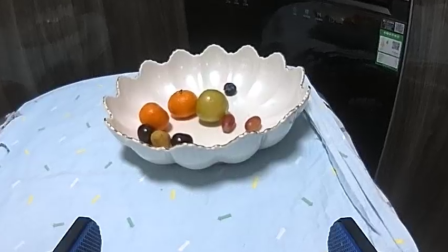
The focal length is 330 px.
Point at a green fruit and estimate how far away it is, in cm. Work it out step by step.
Location: (211, 108)
Endpoints: (209, 122), (215, 89)
Span in the image = √((215 − 209)² + (122 − 89)²) = 34 px
Actual span ≈ 4.6 cm
Depth = focal length × actual span / span in the image = 330 × 4.6 / 34 = 44.6 cm
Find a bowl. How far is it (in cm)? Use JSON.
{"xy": [272, 91], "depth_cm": 48.9}
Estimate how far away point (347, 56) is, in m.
0.547
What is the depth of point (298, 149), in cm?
40.5
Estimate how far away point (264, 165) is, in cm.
38.9
